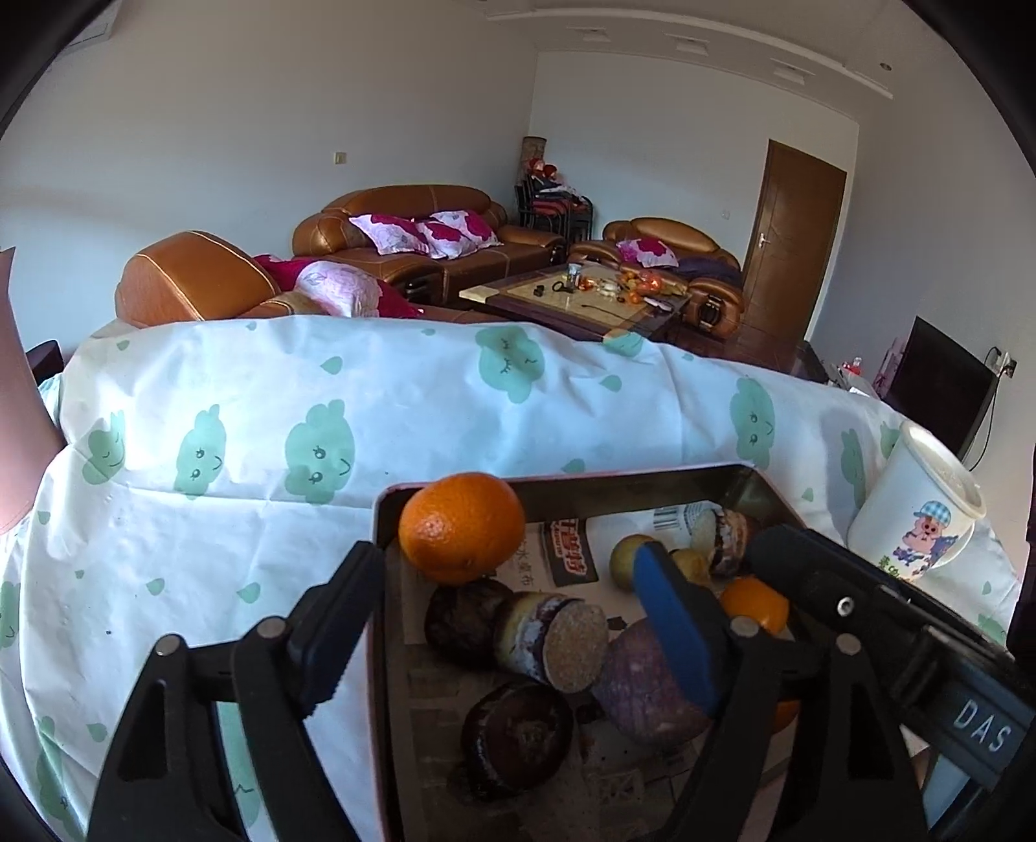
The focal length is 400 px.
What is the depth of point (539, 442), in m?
0.23
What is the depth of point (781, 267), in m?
3.08
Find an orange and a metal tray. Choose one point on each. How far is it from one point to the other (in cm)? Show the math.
Orange: at (462, 526), depth ~ 12.9 cm
Metal tray: at (647, 480), depth ~ 18.8 cm
Offset in the image plane ~ 8.5 cm
Depth offset = 18.8 - 12.9 = 5.9 cm
Straight-line distance = sqrt(offset in the image plane**2 + depth offset**2) = sqrt(8.5**2 + 5.9**2) = 10.3 cm
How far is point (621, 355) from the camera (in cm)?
26.5
